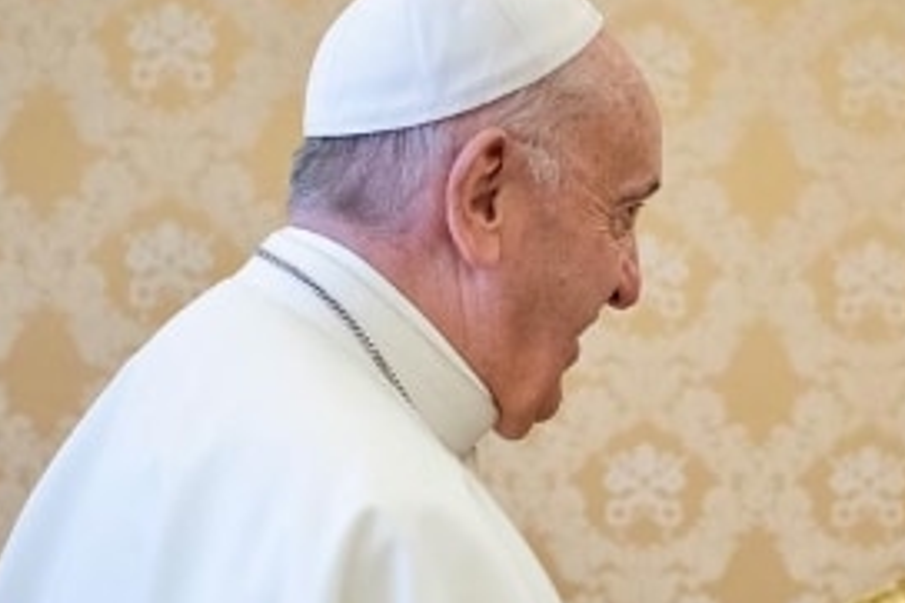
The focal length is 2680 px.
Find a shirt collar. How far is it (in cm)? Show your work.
Position in the image: (397, 338)
Endpoints: (297, 228), (484, 434)
Size in the image = √((484 − 297)² + (434 − 228)²) = 278 px
True size ≈ 18.1 cm
Depth = focal length × true size / size in the image = 2680 × 18.1 / 278 = 174.5 cm
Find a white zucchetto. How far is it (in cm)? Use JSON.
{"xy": [444, 41], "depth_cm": 175.6}
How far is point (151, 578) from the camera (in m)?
1.614
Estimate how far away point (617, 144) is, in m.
1.792
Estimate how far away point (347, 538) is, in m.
1.572
